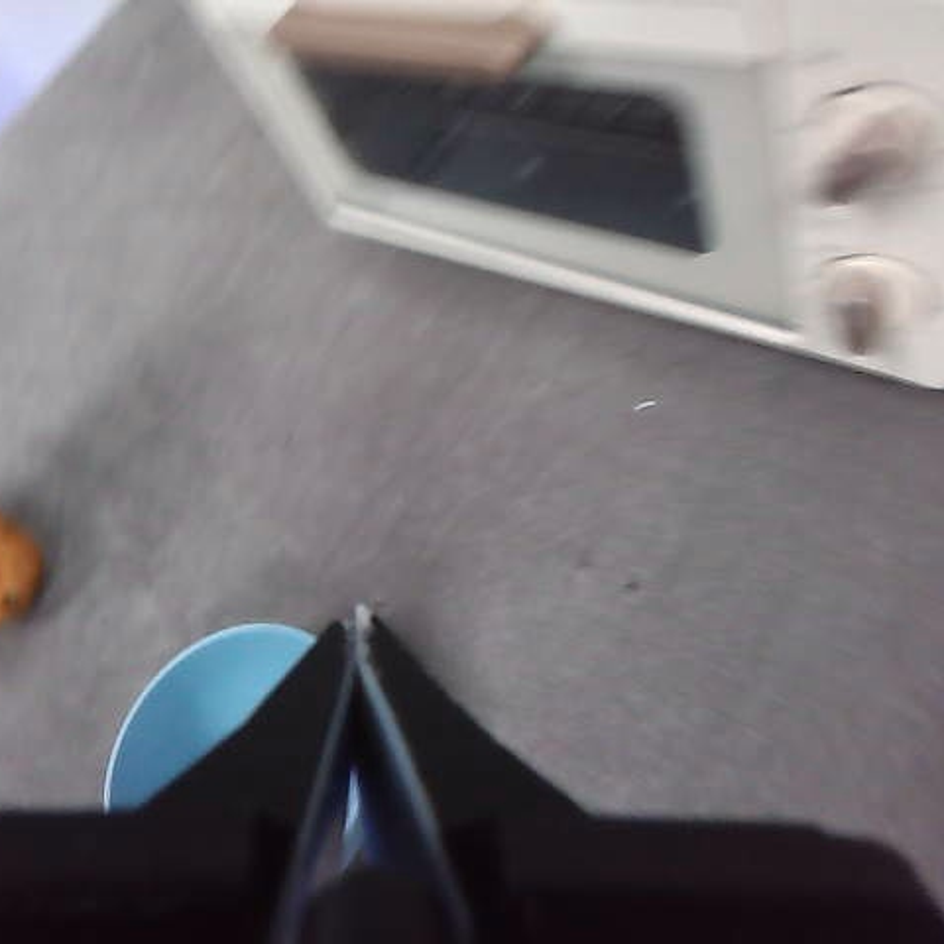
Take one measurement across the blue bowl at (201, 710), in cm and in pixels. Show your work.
Actual size ≈ 10.0 cm
Opposite edges: (102, 796), (275, 624)
Apparent size = √((275 - 102)² + (796 - 624)²) = 244 px
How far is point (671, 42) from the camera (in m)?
0.300
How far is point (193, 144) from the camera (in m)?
0.719
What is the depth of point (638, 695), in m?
0.367
